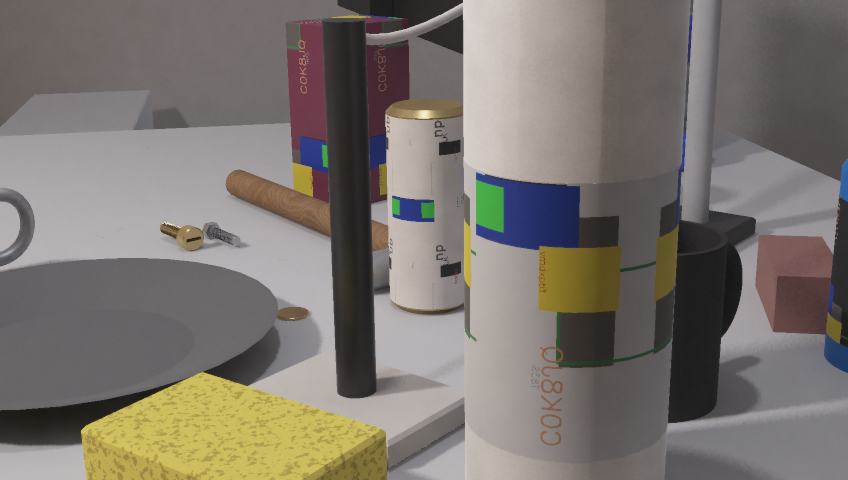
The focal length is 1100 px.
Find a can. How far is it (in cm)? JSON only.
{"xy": [426, 204], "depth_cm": 68.8}
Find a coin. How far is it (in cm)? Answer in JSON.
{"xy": [292, 313], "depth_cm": 71.4}
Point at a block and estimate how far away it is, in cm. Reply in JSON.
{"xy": [794, 282], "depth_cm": 66.5}
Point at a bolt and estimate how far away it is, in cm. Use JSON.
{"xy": [220, 234], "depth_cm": 86.9}
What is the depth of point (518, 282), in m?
0.425
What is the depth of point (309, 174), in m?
0.981
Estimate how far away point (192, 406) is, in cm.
49.4
